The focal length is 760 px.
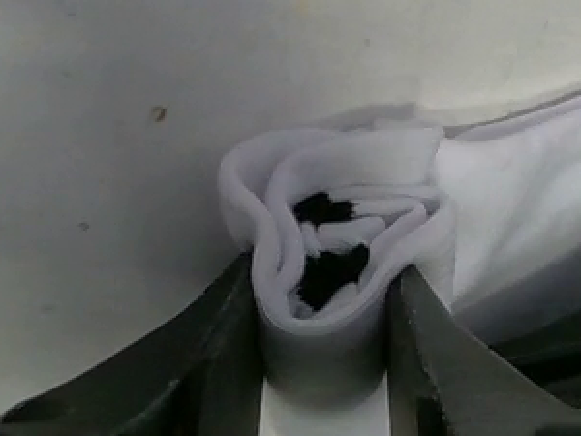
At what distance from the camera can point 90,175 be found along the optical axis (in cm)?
12.6

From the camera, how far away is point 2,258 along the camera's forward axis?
0.416 ft

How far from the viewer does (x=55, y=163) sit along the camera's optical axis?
4.80 inches

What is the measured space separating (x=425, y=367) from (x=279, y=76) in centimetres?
6.2

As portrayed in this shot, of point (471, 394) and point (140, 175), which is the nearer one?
point (471, 394)

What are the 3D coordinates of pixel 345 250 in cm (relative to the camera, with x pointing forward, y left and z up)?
(14.5, -1.1, -0.6)

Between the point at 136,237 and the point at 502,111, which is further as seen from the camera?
the point at 502,111

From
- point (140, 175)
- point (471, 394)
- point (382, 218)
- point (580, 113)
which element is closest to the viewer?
point (471, 394)

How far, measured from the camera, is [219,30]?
122 millimetres

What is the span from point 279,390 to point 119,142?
0.057 m

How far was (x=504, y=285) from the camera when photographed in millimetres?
194

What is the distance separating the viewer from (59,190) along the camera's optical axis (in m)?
0.125

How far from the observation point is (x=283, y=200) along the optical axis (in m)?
0.139

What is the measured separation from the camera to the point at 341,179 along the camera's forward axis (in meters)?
0.149

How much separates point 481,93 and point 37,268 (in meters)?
0.095

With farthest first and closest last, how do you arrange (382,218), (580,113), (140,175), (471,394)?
(580,113), (382,218), (140,175), (471,394)

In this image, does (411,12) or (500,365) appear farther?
(411,12)

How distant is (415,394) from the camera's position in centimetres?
8.3

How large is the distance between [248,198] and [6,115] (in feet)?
0.140

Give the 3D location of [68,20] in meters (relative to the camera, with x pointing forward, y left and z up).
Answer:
(0.110, 0.031, 0.028)

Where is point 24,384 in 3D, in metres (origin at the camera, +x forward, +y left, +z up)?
(0.144, 0.048, -0.030)

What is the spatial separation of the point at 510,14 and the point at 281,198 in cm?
6.1

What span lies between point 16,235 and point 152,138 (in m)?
0.026
